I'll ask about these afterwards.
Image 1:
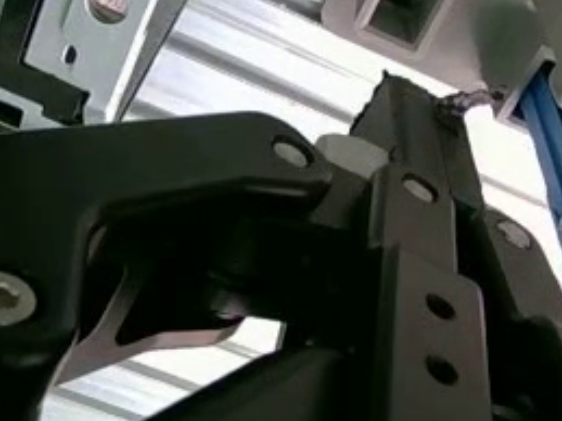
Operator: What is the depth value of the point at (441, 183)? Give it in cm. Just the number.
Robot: 12.5
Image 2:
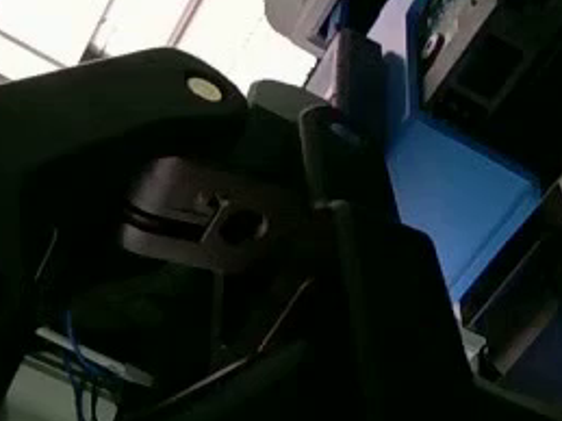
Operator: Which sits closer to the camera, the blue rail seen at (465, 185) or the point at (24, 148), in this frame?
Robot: point at (24, 148)
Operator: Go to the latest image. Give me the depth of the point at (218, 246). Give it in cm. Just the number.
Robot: 10.8
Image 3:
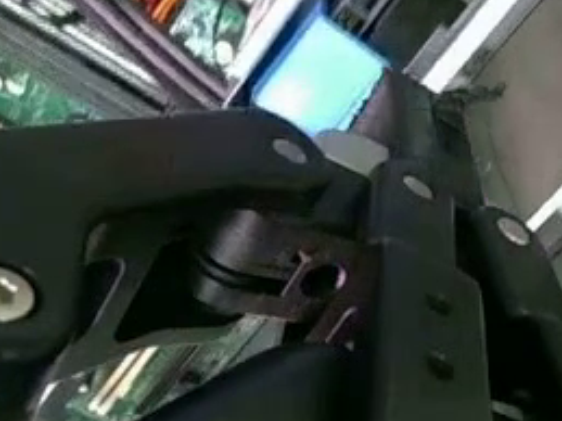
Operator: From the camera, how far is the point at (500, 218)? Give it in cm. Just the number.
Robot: 12.5
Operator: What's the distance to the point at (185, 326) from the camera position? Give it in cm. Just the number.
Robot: 11.8
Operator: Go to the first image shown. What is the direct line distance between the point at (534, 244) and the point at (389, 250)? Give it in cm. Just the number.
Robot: 3.6
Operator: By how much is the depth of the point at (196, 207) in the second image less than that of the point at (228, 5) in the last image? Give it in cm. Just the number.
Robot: 22.8
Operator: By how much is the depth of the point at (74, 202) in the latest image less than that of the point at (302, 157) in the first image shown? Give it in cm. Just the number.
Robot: 2.8
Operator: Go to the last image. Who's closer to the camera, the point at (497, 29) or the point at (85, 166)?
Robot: point at (85, 166)
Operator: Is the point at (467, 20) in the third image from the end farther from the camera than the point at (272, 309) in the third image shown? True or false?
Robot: true
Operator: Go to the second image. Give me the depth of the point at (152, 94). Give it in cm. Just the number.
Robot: 10.4
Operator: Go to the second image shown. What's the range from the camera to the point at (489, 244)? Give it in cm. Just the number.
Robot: 12.0
